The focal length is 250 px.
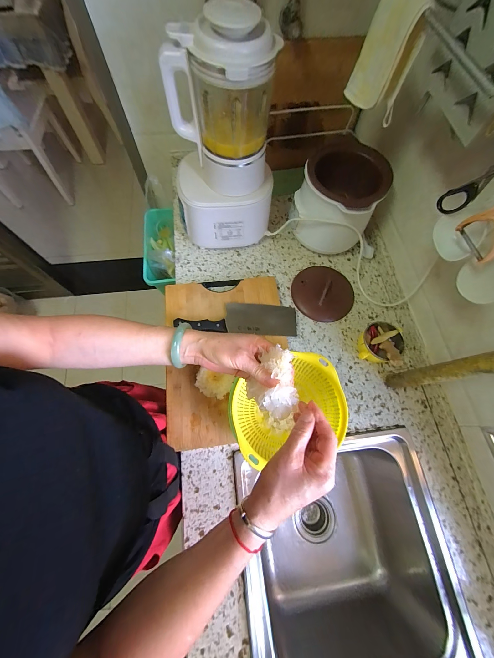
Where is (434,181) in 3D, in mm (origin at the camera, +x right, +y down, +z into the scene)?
(391, -307, 510)

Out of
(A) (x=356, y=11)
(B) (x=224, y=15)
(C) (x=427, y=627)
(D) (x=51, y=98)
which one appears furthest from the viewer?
(D) (x=51, y=98)

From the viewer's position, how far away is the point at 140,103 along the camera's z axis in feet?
2.101

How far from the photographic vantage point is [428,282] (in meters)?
0.564

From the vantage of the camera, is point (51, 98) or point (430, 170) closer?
point (430, 170)

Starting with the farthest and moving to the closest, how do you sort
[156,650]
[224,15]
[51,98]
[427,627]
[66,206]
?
[66,206] > [51,98] > [427,627] > [224,15] > [156,650]

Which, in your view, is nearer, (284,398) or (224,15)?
(284,398)

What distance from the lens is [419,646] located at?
0.454 m

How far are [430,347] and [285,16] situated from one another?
0.820m

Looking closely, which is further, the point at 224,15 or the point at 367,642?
the point at 367,642

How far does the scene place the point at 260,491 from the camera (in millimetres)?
260

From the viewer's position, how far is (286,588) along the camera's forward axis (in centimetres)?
60.1

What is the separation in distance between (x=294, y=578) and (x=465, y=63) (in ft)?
3.378

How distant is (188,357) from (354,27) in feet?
2.700

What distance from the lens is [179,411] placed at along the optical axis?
531 mm

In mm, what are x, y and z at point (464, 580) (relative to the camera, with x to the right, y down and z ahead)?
(414, 481, 468)

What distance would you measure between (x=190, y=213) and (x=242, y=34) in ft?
1.000

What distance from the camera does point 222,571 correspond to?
244mm

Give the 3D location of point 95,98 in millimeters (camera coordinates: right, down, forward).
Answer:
(-1022, -1559, 1654)

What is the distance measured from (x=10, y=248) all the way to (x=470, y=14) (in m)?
1.537

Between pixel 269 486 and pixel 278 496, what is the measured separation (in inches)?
0.49

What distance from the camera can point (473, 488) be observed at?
0.494 meters

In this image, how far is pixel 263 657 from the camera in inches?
16.70
